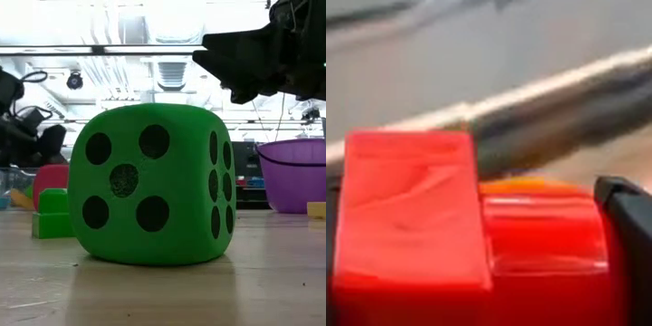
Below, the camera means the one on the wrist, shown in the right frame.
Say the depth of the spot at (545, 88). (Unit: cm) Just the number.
27.6
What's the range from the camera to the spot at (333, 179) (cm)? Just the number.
22.0
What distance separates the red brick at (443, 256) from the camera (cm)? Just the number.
8.3
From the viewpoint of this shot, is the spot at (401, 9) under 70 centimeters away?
no
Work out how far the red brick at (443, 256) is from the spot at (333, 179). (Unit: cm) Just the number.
14.4
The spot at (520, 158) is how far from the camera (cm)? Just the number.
25.9
